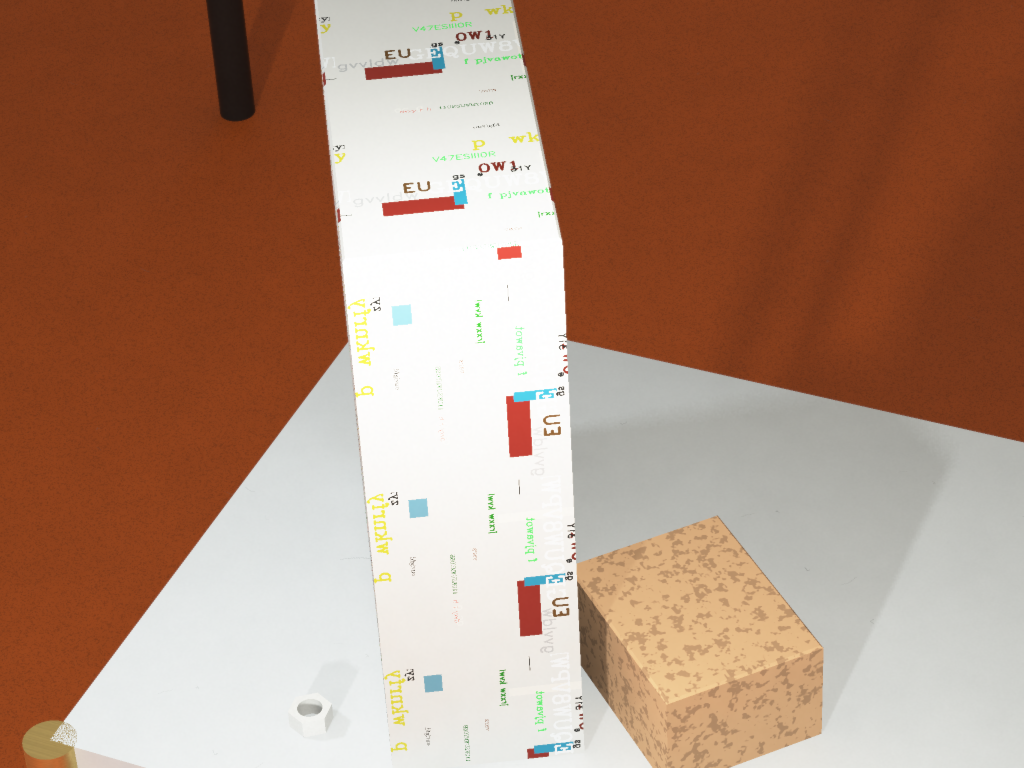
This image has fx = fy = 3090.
- I want to know how far the box @ (698, 650) is from the camera. Measure in m.
= 0.984
- How far is point (934, 759) away from the box @ (698, 650), in m?
= 0.086
- What depth does the camera see point (934, 759) at, in m?
= 0.997
- What's the camera depth reading for point (554, 433), in m?
= 0.922
- Checking: how far is point (990, 428) from point (554, 433), in m?
= 1.219
- How much extra distance from the camera does point (121, 583) have compared with point (423, 69), in m?
= 1.065
